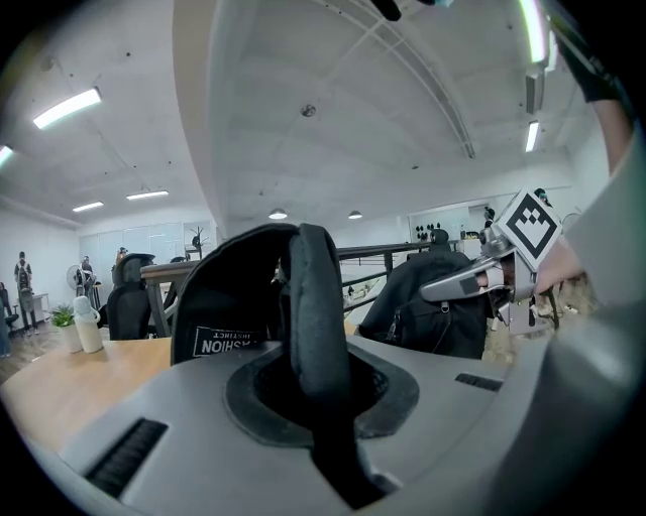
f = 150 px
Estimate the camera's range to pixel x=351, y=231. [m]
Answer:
8.52 meters
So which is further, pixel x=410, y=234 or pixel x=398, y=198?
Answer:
Pixel x=410, y=234
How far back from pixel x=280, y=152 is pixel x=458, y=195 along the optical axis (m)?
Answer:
1.12 meters
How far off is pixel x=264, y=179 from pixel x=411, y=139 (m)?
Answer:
4.47 meters
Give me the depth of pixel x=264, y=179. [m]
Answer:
4.47 meters
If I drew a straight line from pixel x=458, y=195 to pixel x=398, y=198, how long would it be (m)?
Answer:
2.50 meters
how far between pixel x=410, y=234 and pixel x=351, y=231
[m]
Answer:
3.16 meters
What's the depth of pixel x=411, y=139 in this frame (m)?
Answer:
3.05 meters
